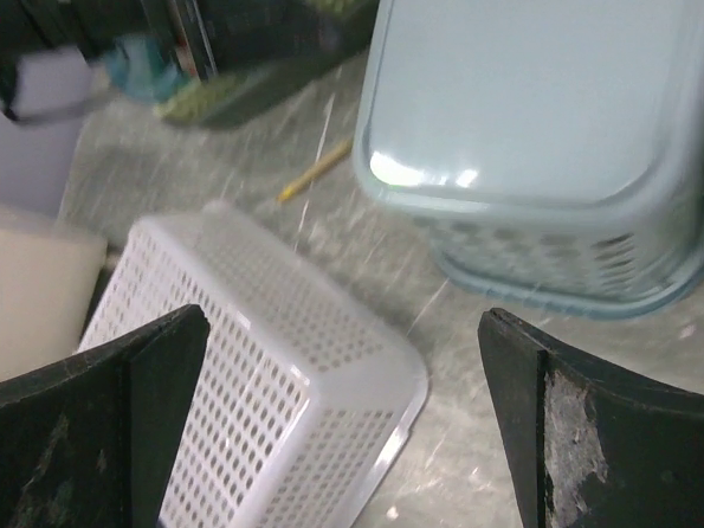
[request] please estimate depth for pixel (401, 289)
In cm, please. A rough figure will do.
[reply] ~41 centimetres
[request] Okay, pixel (111, 238) versus pixel (460, 27): which one's closer to the camera?
[reply] pixel (460, 27)
[request] Pixel (493, 143) or pixel (542, 287): which one is farther away from the camera?
[reply] pixel (542, 287)
[request] distance from camera to pixel (298, 468)? In cm, please. A rough figure will do.
[reply] ~35 centimetres
[request] If I'm looking through this camera, how far away is pixel (639, 102)? In cm, please. A rough figure will do.
[reply] ~18 centimetres
[request] Distance of pixel (460, 27) relative to pixel (639, 102)? In cm, please. A rough figure will do.
[reply] ~9 centimetres
